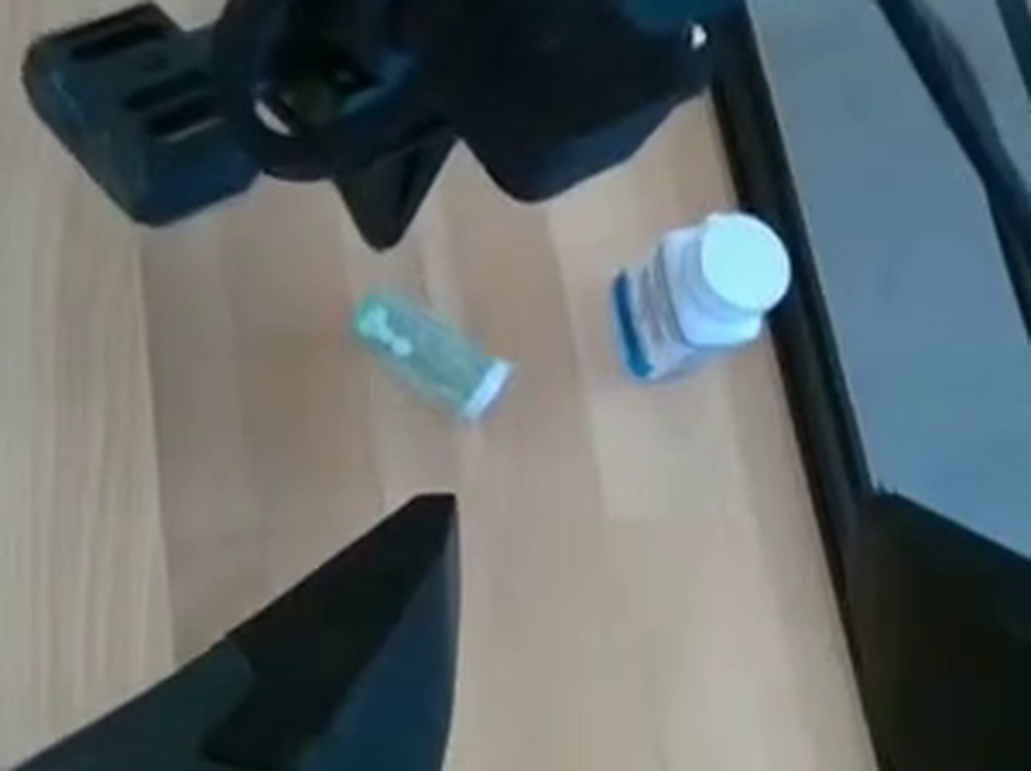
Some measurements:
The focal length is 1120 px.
Operator: Depth reading at the small teal bottle @ (443, 364)?
Options: 778 mm | 260 mm | 450 mm | 1347 mm
Robot: 450 mm
Operator: Before the grasp: does the white bottle @ (700, 292) fit within a 100 mm grip aperture?
Options: No | Yes
Robot: Yes
Operator: Report the depth value at the white bottle @ (700, 292).
Options: 424 mm | 811 mm
Robot: 424 mm
